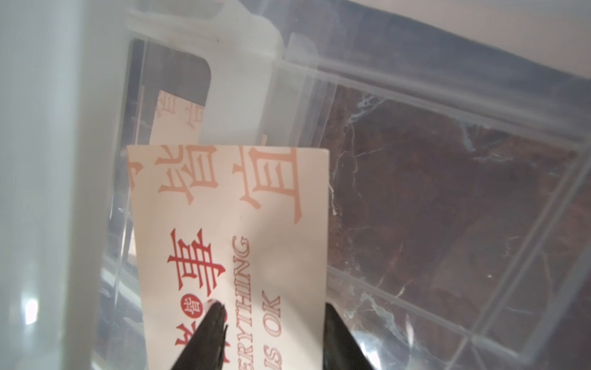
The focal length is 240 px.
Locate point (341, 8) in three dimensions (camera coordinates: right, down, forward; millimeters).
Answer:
(26, -96, 142)

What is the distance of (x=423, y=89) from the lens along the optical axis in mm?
141

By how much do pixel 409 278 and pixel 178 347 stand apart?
0.135 metres

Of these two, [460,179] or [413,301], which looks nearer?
[460,179]

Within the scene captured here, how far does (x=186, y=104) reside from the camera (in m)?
0.180

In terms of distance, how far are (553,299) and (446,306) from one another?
48 mm

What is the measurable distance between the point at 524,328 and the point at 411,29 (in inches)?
6.48

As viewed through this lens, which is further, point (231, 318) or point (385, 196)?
point (385, 196)

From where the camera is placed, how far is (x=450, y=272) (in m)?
0.157

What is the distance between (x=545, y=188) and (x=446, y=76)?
0.071 metres

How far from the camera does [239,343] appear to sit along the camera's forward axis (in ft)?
0.308

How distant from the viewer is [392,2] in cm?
13.4

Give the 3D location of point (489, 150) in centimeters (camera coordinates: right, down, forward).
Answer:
(10.1, -1.7, 14.0)

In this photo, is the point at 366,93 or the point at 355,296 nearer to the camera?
the point at 366,93

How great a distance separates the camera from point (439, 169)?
0.147 m

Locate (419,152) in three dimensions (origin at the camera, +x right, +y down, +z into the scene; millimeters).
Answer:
(70, -17, 148)

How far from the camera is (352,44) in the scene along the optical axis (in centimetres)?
14.5

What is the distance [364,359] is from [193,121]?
17.2 centimetres

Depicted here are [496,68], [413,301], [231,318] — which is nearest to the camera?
[231,318]

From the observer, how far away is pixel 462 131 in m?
0.141

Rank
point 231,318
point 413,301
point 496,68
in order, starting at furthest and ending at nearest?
point 413,301
point 496,68
point 231,318

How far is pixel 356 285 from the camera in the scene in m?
0.174

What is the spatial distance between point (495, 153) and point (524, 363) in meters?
0.112
